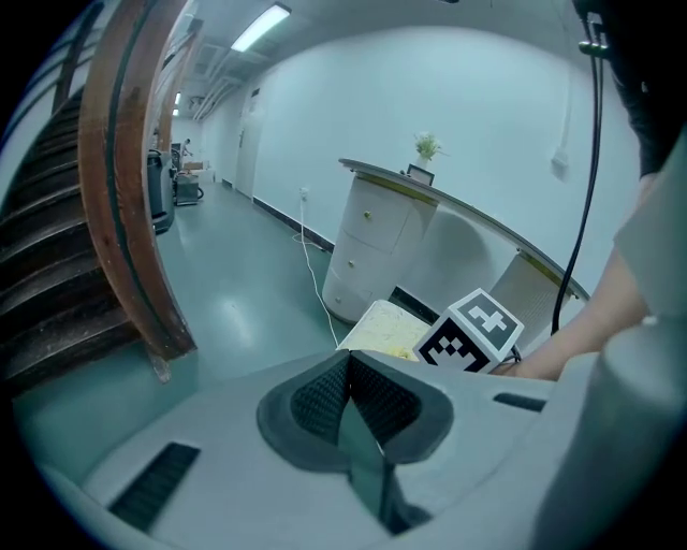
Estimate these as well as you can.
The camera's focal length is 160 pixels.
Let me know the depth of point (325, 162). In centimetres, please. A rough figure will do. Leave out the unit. 128
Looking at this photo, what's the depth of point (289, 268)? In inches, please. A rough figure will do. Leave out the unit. 45
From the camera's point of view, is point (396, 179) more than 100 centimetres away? no
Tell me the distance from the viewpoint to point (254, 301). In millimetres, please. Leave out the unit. 816
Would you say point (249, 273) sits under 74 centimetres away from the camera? no
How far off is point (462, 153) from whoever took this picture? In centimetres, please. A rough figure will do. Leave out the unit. 70
